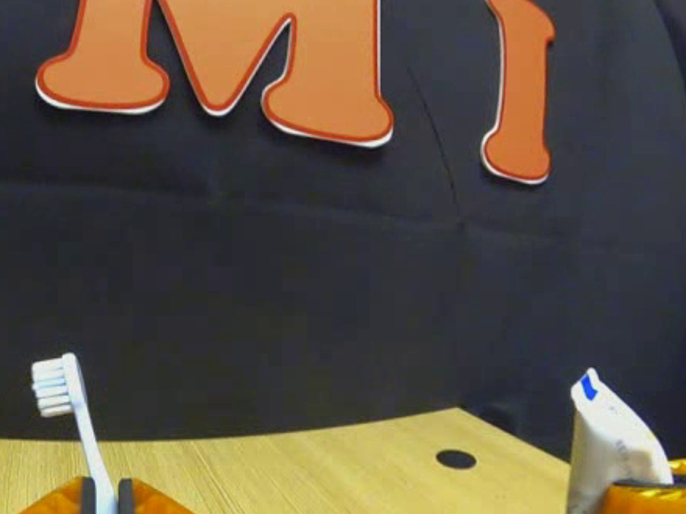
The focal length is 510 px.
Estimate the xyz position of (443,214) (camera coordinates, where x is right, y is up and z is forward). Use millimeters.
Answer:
(132, 59, 626)

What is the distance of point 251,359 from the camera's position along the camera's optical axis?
555 mm

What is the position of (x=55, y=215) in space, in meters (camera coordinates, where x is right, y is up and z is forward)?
(-0.262, 0.046, 0.401)

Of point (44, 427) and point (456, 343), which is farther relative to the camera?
point (456, 343)

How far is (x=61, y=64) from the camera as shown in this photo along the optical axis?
368 millimetres

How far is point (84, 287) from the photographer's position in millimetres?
434

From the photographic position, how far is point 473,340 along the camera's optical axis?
0.738 m

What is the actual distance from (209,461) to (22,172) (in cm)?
40.9

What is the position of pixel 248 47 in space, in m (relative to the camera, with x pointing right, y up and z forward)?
(-0.076, 0.237, 0.458)

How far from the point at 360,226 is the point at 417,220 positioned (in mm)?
77

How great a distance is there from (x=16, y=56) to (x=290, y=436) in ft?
1.929

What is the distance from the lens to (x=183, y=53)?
42.5cm

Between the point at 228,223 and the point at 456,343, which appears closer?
the point at 228,223

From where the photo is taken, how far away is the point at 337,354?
61.6 cm

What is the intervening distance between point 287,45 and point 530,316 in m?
0.601

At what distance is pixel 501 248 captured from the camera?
2.322ft

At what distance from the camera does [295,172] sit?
51.9cm

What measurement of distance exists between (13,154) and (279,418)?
1.541 ft

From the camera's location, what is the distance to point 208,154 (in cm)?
46.4

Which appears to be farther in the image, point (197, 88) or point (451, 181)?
point (451, 181)

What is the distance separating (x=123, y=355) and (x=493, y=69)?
60.0 centimetres
